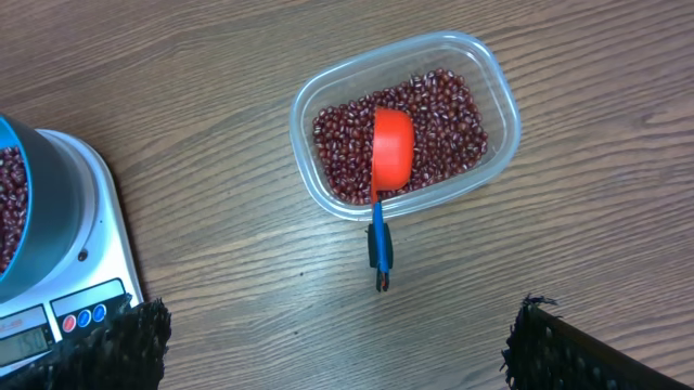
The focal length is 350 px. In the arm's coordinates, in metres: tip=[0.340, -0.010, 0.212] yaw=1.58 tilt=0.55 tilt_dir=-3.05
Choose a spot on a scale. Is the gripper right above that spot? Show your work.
Scale: at (56, 312)
Going straight down, the gripper lands at: (357, 261)
Gap right in the image: about -0.262 m
Gap up in the image: about -0.047 m
Image right, in the arm's axes = (cos(yaw), sin(yaw)) = (cos(1.58), sin(1.58)) = (-0.009, 1.000)
Image up, in the arm's axes = (-sin(yaw), cos(yaw)) = (-1.000, -0.009)
Move = gap right * image right + gap up * image up = -0.262 * (-0.009, 1.000) + (-0.047) * (-1.000, -0.009) = (0.049, -0.262) m
Goal = tip + move = (0.340, -0.010) + (0.049, -0.262) = (0.389, -0.272) m
Length of the move = sqrt(0.049^2 + (-0.262)^2) = 0.267 m
Lined up (within 0.02 m)? 0.267 >= 0.02, so no
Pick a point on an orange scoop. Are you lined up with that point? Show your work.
Orange scoop: at (394, 131)
Going straight down, the gripper lands at: (357, 261)
Gap right in the image: about 0.027 m
Gap up in the image: about 0.098 m
Image right, in the arm's axes = (cos(yaw), sin(yaw)) = (cos(1.58), sin(1.58)) = (-0.009, 1.000)
Image up, in the arm's axes = (-sin(yaw), cos(yaw)) = (-1.000, -0.009)
Move = gap right * image right + gap up * image up = 0.027 * (-0.009, 1.000) + 0.098 * (-1.000, -0.009) = (-0.098, 0.026) m
Goal = tip + move = (0.340, -0.010) + (-0.098, 0.026) = (0.242, 0.016) m
Length of the move = sqrt((-0.098)^2 + 0.026^2) = 0.101 m
Lined up (within 0.02 m)? 0.101 >= 0.02, so no
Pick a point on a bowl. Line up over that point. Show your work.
Bowl: at (451, 50)
Going straight down, the gripper lands at: (357, 261)
Gap right in the image: about 0.072 m
Gap up in the image: about 0.163 m
Image right, in the arm's axes = (cos(yaw), sin(yaw)) = (cos(1.58), sin(1.58)) = (-0.009, 1.000)
Image up, in the arm's axes = (-sin(yaw), cos(yaw)) = (-1.000, -0.009)
Move = gap right * image right + gap up * image up = 0.072 * (-0.009, 1.000) + 0.163 * (-1.000, -0.009) = (-0.164, 0.071) m
Goal = tip + move = (0.340, -0.010) + (-0.164, 0.071) = (0.176, 0.061) m
Length of the move = sqrt((-0.164)^2 + 0.071^2) = 0.179 m
Lined up already (within 0.02 m)? 0.179 >= 0.02, so no
